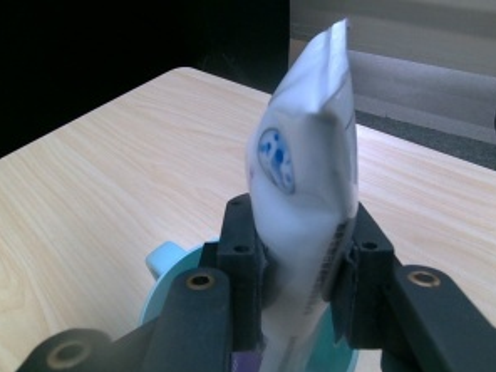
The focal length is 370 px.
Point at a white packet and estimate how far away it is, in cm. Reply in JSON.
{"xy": [300, 148], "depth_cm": 6.9}
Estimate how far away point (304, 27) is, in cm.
150.0
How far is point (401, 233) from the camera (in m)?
0.283
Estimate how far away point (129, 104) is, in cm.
50.0
